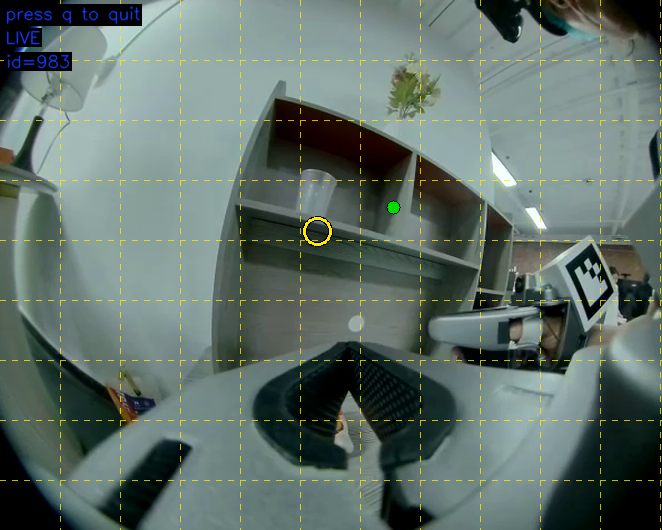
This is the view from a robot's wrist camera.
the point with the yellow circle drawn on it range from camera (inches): 14
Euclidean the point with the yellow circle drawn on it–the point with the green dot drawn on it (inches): 7
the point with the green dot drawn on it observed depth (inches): 14
